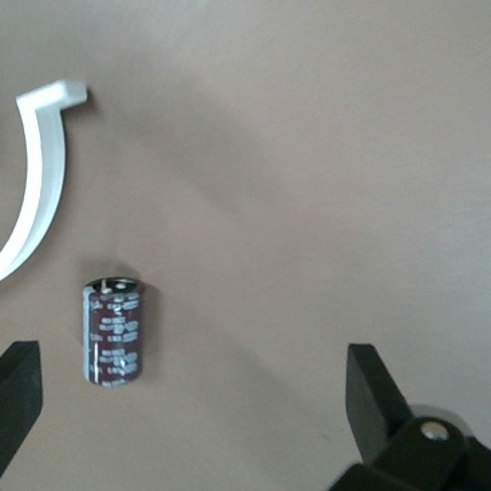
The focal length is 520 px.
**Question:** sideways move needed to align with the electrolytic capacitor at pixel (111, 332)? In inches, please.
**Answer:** Left by 1.8 inches

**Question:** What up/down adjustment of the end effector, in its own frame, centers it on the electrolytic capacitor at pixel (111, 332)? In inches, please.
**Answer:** Down by 0.8 inches

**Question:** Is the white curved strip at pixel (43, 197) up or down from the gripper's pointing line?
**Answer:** Up

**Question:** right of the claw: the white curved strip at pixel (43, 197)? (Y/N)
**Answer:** N

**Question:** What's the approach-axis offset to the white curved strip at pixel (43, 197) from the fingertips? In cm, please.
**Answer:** 9.4 centimeters

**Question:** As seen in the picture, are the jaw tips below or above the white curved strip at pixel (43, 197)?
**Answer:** Below

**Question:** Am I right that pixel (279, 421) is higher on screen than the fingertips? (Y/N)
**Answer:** N

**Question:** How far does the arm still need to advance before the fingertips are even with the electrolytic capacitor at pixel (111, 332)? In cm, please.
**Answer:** 8.4 centimeters

